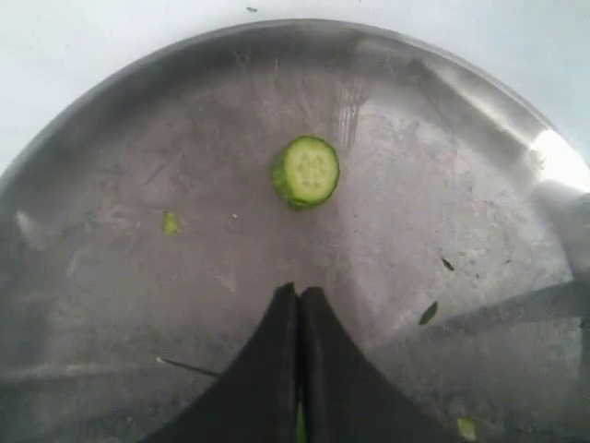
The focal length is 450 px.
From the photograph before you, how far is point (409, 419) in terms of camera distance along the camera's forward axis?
64 mm

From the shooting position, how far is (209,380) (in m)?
0.145

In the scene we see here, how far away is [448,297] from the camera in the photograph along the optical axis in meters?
0.175

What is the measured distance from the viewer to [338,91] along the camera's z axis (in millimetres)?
188

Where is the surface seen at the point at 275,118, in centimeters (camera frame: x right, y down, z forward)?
(-0.7, -3.2, 17.8)

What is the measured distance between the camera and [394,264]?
174 mm

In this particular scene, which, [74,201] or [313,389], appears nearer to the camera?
[313,389]

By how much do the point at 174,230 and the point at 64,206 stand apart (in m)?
0.035

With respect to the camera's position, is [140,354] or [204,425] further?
[140,354]

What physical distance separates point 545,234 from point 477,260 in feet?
0.122

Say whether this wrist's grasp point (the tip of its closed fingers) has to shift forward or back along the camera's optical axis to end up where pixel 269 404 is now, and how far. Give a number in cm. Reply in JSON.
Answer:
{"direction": "back", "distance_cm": 5.2}

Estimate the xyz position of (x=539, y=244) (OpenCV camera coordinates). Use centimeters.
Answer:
(10.4, 1.8, 19.4)

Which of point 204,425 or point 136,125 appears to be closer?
point 204,425

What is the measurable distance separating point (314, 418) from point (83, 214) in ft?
0.374

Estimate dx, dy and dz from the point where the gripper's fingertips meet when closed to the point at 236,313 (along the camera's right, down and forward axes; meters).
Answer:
(-0.021, 0.006, 0.034)

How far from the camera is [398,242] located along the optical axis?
0.581 ft

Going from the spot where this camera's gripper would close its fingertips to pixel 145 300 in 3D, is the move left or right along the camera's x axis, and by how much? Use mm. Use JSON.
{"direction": "left", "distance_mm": 50}

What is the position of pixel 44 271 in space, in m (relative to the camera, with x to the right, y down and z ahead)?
(-0.076, 0.022, 0.140)

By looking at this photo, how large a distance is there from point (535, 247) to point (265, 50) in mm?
138

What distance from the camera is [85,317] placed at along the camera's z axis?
0.141 metres

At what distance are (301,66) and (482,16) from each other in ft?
0.359

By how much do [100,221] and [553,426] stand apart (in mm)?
178

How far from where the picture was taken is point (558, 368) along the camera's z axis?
177 millimetres

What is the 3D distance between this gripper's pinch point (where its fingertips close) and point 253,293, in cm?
4.0

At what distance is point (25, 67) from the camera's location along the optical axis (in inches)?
6.38
